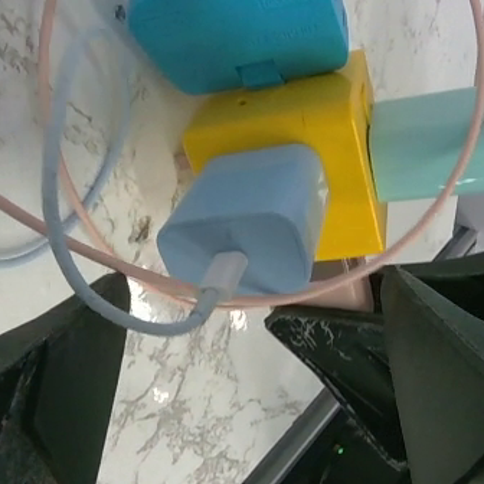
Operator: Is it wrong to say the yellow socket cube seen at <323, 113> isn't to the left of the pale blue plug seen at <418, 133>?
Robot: yes
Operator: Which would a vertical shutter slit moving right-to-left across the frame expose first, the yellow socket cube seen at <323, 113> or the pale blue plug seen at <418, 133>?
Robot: the pale blue plug
